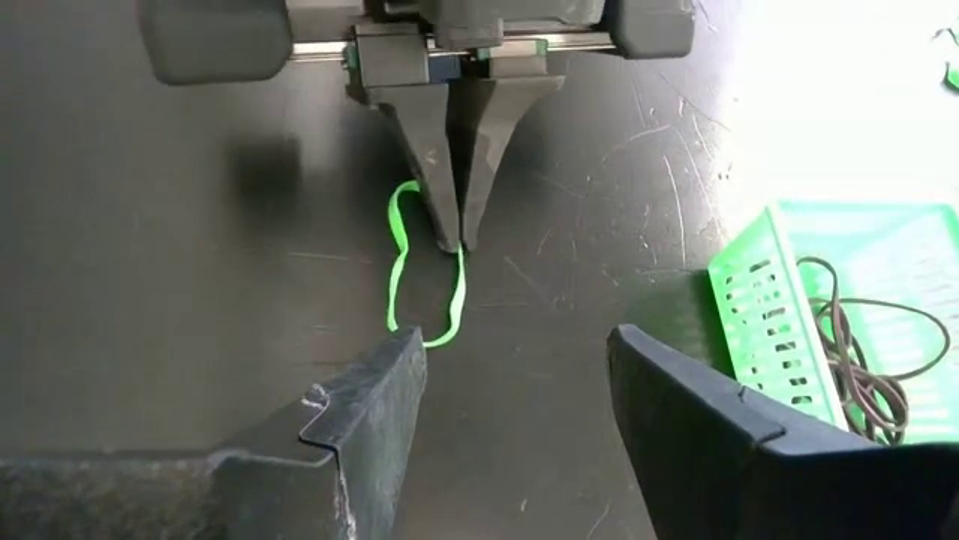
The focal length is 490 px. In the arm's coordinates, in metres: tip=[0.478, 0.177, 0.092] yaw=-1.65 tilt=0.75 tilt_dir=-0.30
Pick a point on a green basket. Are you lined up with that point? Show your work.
Green basket: at (887, 245)
Spot straight below the gripper: (461, 398)
Error right in the image ~ 0.208 m
Error up in the image ~ 0.077 m
Image right, in the arm's axes = (cos(yaw), sin(yaw)) = (cos(-1.65), sin(-1.65)) = (-0.079, -0.997)
Image up, in the arm's axes = (-sin(yaw), cos(yaw)) = (0.997, -0.079)
Move = error right * image right + error up * image up = 0.208 * (-0.079, -0.997) + 0.077 * (0.997, -0.079) = (0.060, -0.213) m
Goal = tip + move = (0.478, 0.177) + (0.060, -0.213) = (0.538, -0.036) m
Length of the move = sqrt(0.060**2 + (-0.213)**2) = 0.221 m
Lined up (within 0.02 m)? 0.221 >= 0.02, so no
